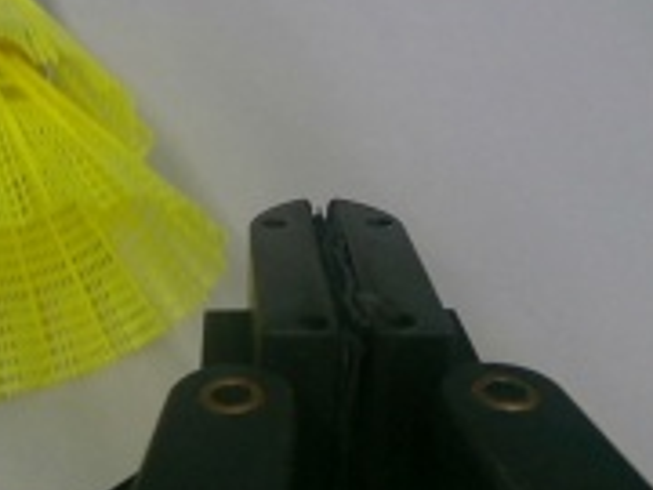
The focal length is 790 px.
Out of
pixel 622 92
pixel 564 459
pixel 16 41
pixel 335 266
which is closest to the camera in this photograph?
pixel 564 459

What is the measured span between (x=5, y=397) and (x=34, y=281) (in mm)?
24

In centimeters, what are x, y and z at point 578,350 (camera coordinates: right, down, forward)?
(5.8, 2.4, 19.1)

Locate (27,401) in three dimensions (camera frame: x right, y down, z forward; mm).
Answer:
(-62, 32, 159)

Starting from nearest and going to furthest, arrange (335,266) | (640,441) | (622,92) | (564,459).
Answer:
1. (564,459)
2. (335,266)
3. (640,441)
4. (622,92)

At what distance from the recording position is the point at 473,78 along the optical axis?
21.1 cm

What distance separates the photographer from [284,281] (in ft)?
0.307

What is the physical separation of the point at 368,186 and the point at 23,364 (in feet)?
0.293

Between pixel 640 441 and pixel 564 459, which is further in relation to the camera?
pixel 640 441

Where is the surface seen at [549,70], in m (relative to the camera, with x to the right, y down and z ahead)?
(0.060, -0.047, 0.217)

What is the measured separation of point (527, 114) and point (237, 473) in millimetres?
167

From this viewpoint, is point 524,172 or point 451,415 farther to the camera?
point 524,172

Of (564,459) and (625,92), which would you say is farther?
(625,92)

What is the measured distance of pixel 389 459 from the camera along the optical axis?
0.276 ft

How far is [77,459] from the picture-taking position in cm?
15.8

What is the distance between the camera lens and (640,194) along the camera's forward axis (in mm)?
210

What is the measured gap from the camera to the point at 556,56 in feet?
0.722

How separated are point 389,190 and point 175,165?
52 millimetres

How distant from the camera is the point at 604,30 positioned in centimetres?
22.7

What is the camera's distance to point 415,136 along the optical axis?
0.660 feet

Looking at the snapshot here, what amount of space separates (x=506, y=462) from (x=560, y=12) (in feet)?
0.611

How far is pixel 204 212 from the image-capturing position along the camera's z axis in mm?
181
